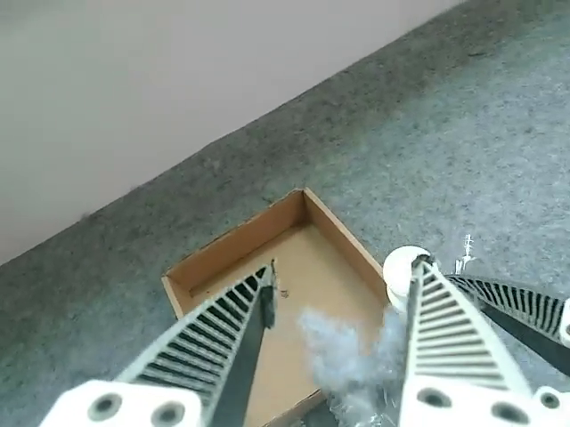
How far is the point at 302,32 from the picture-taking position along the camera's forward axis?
454mm

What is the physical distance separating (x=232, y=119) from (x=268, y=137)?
1.94 inches

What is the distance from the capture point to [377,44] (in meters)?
0.52

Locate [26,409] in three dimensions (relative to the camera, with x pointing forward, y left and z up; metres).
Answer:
(0.345, 0.222, -0.170)

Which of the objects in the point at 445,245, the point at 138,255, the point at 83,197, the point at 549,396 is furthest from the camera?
the point at 83,197

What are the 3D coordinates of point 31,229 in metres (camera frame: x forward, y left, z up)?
(0.441, 0.276, -0.019)

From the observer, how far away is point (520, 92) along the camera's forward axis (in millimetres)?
430

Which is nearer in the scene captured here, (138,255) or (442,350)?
(442,350)

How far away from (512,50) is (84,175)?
50.3cm

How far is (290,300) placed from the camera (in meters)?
0.35

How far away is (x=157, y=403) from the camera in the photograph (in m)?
0.07

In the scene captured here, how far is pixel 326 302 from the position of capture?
34.0 centimetres

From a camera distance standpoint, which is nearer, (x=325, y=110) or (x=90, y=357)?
(x=90, y=357)

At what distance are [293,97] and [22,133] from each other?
11.62 inches

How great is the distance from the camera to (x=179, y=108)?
43.9 centimetres

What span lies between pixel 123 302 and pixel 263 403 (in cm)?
17.1

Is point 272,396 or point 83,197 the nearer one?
point 272,396

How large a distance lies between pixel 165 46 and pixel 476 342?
1.277 ft

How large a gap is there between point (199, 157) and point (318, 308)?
24.1 centimetres

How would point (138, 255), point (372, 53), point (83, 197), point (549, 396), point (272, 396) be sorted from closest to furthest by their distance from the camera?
point (549, 396), point (272, 396), point (138, 255), point (83, 197), point (372, 53)

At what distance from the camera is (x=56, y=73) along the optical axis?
35.7 centimetres

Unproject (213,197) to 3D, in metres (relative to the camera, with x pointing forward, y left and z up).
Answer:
(0.439, 0.077, 0.016)

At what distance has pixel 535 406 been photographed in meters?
0.07
